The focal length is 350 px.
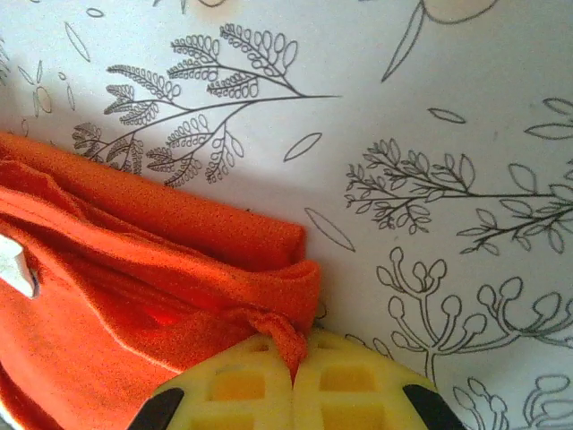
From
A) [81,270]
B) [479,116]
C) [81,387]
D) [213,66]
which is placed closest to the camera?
[479,116]

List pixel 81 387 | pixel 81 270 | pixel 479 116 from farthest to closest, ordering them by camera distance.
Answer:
1. pixel 81 387
2. pixel 81 270
3. pixel 479 116

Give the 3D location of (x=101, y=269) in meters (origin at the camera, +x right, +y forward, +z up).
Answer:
(-0.055, 0.103, -0.016)

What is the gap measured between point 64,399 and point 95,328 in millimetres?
71

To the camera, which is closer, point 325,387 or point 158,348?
point 325,387

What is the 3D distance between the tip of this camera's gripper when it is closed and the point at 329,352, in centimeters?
1.9

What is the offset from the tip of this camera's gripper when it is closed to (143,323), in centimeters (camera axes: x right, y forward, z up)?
(-4.2, 0.4, 0.5)

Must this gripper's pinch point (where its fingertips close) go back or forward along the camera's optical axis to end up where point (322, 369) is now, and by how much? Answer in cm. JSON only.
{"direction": "back", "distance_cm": 2.3}

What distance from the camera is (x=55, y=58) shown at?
4.32 inches

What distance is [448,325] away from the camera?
2.72 inches

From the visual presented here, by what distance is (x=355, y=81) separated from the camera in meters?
0.062

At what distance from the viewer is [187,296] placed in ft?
0.305

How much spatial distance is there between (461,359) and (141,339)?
78 mm

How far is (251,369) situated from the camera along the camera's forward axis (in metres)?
0.071

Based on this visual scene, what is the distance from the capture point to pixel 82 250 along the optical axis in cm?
10.4

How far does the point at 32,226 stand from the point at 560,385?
13.8cm

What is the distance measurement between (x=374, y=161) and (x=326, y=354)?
0.042 metres

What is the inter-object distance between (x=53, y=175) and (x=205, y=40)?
7.0 centimetres

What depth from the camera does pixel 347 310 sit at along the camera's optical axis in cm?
8.2

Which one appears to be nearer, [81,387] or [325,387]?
[325,387]

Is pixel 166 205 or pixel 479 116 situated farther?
pixel 166 205

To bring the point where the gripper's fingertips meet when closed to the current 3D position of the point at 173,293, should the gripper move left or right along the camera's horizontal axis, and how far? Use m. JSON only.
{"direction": "left", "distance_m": 0.033}

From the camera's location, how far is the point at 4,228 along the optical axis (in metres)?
0.107

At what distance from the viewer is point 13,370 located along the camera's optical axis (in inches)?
7.15

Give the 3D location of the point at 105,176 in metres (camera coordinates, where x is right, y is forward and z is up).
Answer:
(-0.055, 0.103, 0.012)

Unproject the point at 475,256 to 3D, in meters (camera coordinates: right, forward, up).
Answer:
(0.033, 0.061, -0.007)
